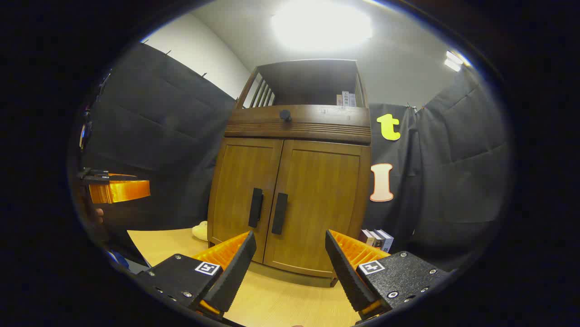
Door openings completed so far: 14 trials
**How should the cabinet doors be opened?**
Grip a dark handle and pull its door gently outward.

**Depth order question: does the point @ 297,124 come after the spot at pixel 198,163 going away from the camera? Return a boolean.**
false

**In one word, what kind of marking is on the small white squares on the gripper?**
Fiducial

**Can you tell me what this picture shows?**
A fisheye view from a gripper facing a brown wooden cabinet with two closed doors, with black cloth hung around it and a bright ceiling light above.

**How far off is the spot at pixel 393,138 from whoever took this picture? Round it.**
approximately 0.91 meters

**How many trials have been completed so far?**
14 trials

